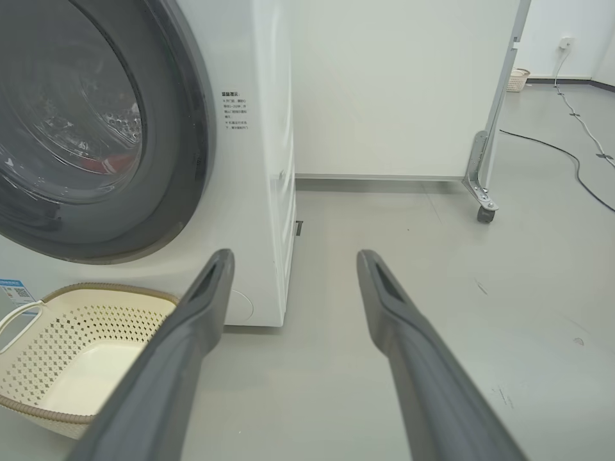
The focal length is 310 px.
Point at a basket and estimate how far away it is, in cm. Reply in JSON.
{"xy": [50, 376], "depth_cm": 57.3}
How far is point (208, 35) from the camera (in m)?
0.358
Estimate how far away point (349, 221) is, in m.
1.011
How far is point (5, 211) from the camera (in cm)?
49.0
